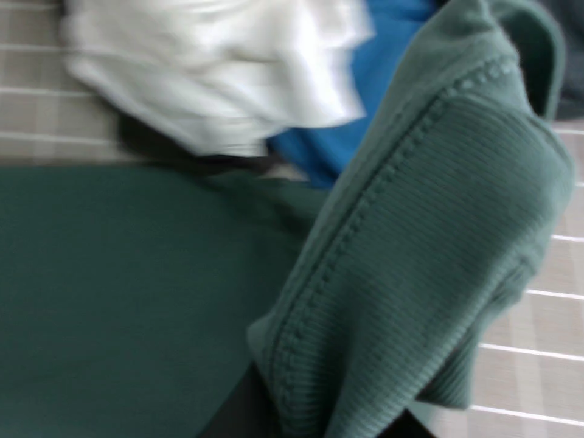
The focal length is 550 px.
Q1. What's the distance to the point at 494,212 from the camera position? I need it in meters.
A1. 0.077

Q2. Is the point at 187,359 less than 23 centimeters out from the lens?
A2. Nope.

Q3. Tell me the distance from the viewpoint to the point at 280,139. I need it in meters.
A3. 0.356

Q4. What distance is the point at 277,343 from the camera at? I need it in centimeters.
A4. 9.0

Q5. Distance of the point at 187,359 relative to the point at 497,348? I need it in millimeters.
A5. 202

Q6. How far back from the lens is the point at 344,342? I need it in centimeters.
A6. 8.6

